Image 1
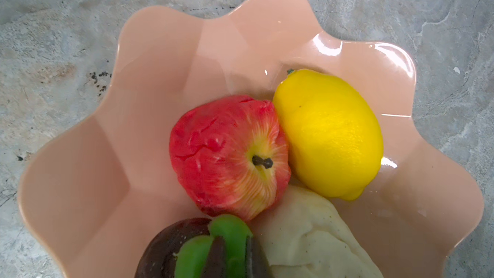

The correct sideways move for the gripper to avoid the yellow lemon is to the left.
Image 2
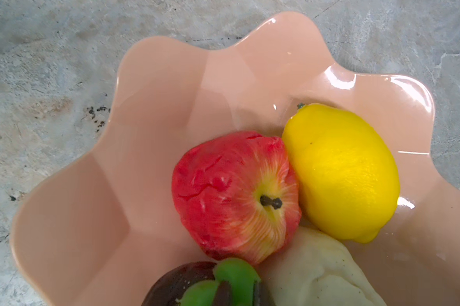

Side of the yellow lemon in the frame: right.
